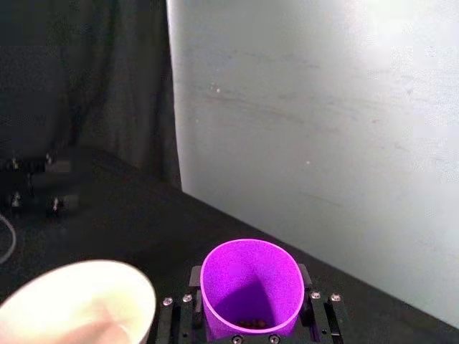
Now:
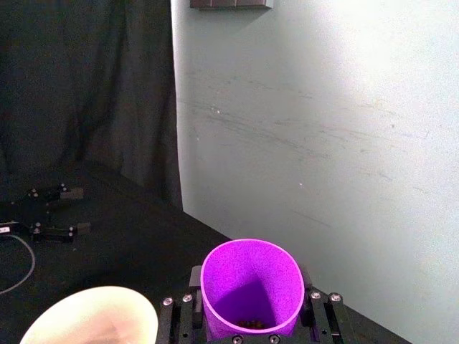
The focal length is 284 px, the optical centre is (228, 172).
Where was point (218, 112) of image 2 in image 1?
[218, 90]
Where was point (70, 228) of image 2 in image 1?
[55, 202]
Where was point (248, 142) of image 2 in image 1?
[250, 120]
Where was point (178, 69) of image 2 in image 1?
[174, 47]
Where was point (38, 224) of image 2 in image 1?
[17, 196]
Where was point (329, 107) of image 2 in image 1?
[338, 76]
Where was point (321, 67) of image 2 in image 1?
[329, 33]
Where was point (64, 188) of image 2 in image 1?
[49, 160]
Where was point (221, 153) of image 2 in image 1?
[222, 134]
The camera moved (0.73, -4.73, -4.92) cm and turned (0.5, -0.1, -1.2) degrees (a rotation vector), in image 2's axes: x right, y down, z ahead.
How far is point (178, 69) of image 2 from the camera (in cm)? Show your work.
Same point in image 1: (174, 47)
Lens distortion: small
Without the rotation = (174, 47) rotated by (-0.5, 0.1, 1.2) degrees = (177, 49)
Shift in y = 49 - 69 = -20 px
Pixels from centre = 49 - 172 = -123 px
Depth = (focal length * move down - pixels from centre * move ahead) / shift = (284 * (-4.73) - (-123) * (-4.92)) / (-20) = (-1343.32 - 605.16) / (-20) = -1948.48 / (-20) = 97.4 cm
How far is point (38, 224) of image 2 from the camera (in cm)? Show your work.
Same point in image 1: (17, 196)
Lens distortion: small
Without the rotation = (17, 196) rotated by (-0.5, 0.1, 1.2) degrees = (17, 194)
Shift in y = 194 - 224 = -30 px
Pixels from centre = 194 - 172 = 22 px
Depth = (focal length * move down - pixels from centre * move ahead) / shift = (284 * (-4.73) - 22 * (-4.92)) / (-30) = (-1343.32 - (-108.24)) / (-30) = -1235.08 / (-30) = 41.2 cm
